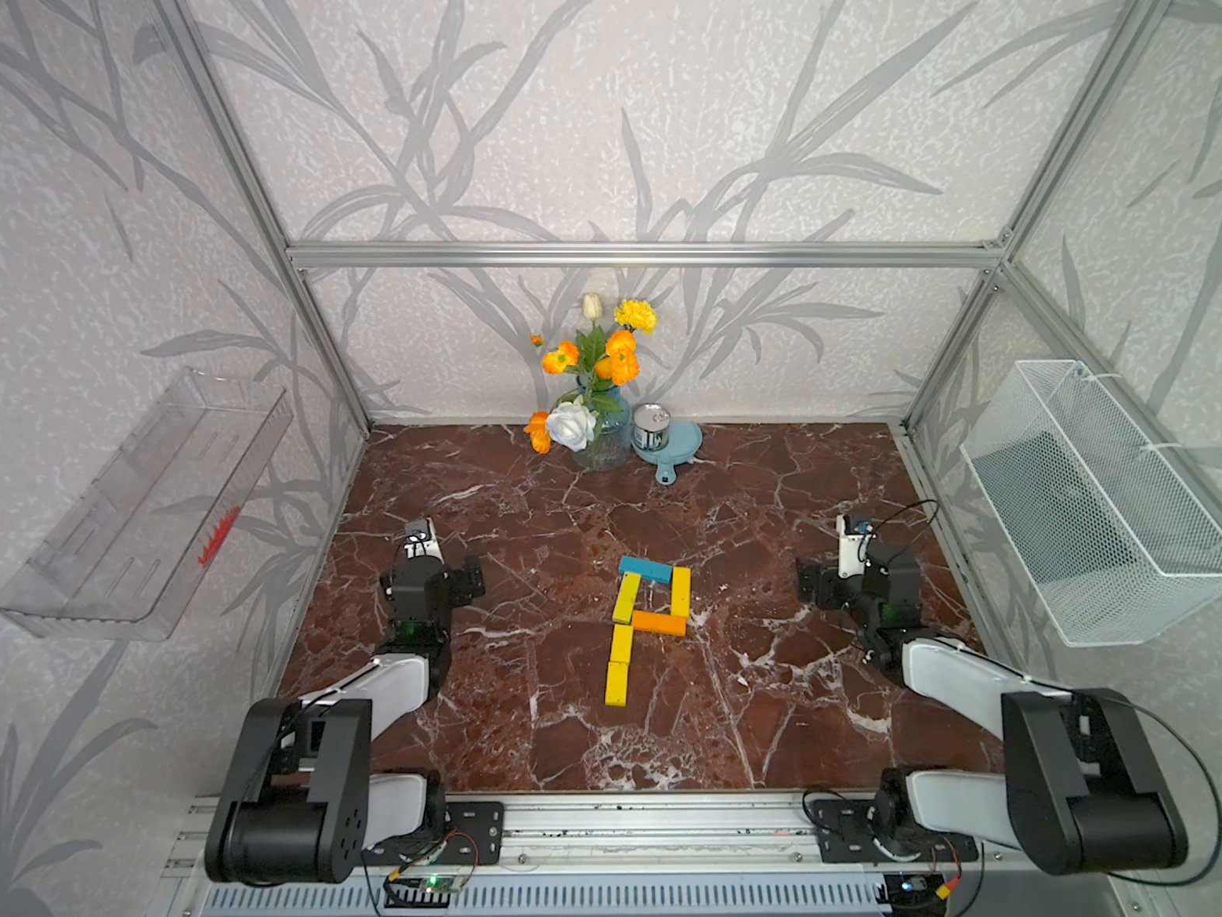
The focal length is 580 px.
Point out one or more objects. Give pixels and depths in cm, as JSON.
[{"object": "orange block", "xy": [644, 621], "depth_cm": 93.8}, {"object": "teal long block", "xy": [652, 570], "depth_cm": 99.3}, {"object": "yellow block", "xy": [626, 599], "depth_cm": 95.9}, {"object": "yellow block", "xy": [623, 632], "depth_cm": 92.1}, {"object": "metal tin can", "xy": [652, 420], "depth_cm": 116.2}, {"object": "aluminium front rail", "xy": [587, 838], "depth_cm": 76.2}]
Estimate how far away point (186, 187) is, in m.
0.772
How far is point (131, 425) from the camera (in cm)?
68.4
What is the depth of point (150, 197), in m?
0.709
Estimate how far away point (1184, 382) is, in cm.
68.8
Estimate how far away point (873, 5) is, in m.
0.731
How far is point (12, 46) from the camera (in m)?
0.547
